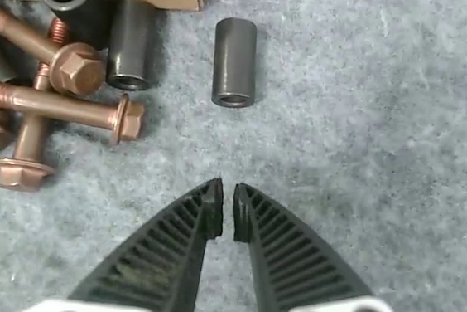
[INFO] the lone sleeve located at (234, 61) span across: 2 centimetres
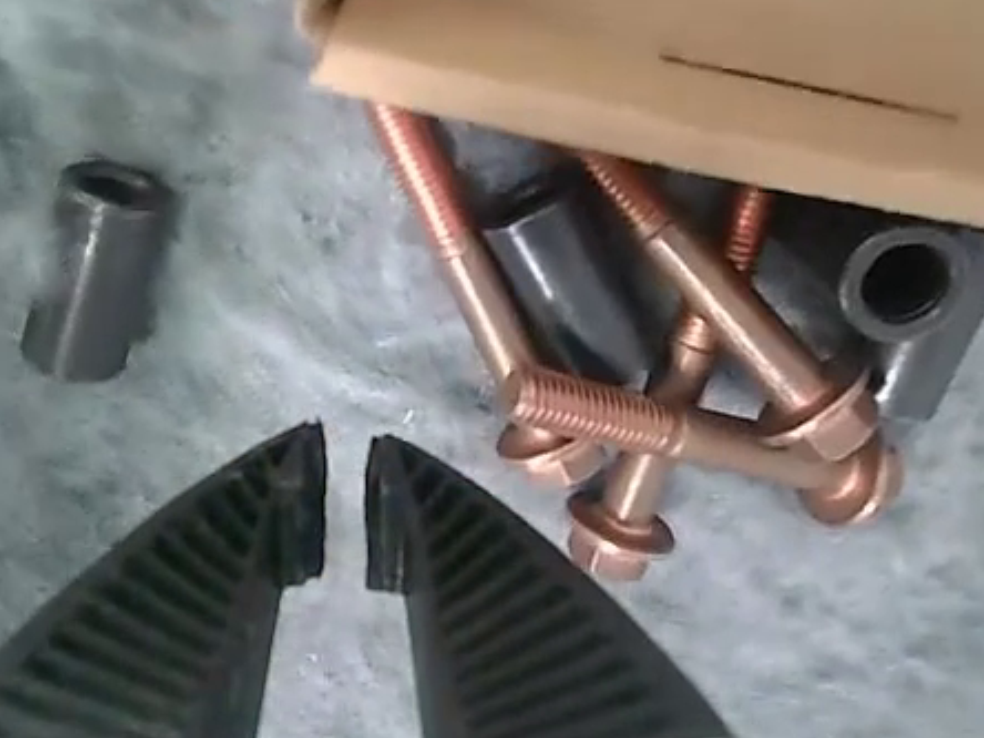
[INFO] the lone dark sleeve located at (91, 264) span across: 2 centimetres
